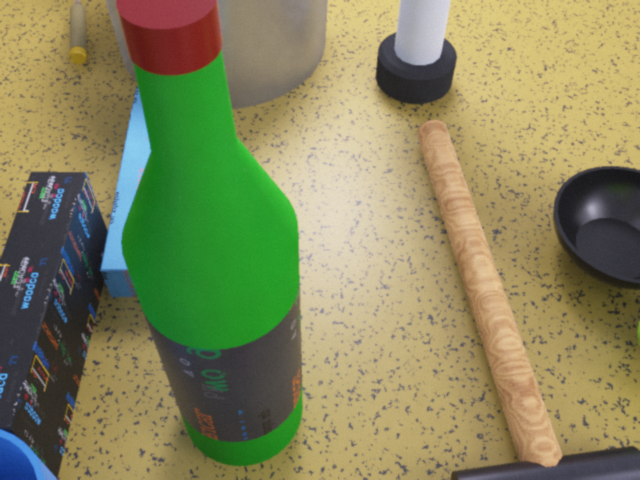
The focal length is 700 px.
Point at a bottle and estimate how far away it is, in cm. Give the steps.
Position in the image: (211, 243)
Opposite edges: (122, 234), (298, 229)
Span in pixels = √((298 − 122)² + (234 − 229)²) = 176 px
Actual span ≈ 7.3 cm
Depth = focal length × actual span ÷ span in pixels = 700 × 7.3 ÷ 176 = 29.0 cm
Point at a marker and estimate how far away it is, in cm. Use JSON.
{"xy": [78, 34], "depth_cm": 65.6}
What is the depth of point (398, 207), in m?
0.554
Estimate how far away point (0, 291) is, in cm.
40.7
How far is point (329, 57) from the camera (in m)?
0.662
